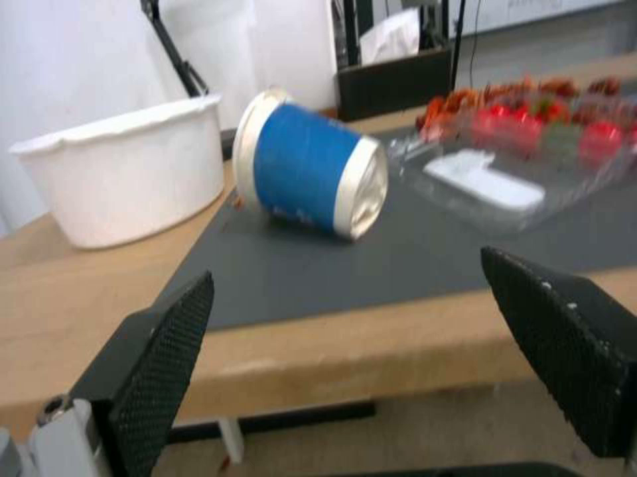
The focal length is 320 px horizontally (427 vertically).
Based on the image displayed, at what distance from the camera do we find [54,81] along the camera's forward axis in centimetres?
73.3

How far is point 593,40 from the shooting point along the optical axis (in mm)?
2373

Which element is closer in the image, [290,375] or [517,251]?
[290,375]

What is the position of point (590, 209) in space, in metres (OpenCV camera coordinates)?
(0.193, -0.018, 0.223)

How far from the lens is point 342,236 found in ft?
0.862

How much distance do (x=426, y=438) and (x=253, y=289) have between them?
0.916m

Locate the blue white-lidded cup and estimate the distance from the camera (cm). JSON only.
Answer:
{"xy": [308, 173], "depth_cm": 24.7}

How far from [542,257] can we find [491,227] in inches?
1.50

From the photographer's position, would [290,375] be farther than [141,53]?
No

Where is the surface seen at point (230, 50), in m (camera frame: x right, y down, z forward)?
(-0.190, -0.324, 0.718)

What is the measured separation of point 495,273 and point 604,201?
189mm

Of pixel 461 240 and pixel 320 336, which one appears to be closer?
pixel 320 336

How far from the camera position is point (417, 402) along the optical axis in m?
1.059

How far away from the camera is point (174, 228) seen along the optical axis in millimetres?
359

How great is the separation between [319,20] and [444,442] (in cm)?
90.7

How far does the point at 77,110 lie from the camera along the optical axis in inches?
29.62

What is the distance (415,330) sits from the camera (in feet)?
0.546

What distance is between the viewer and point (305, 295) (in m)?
0.209
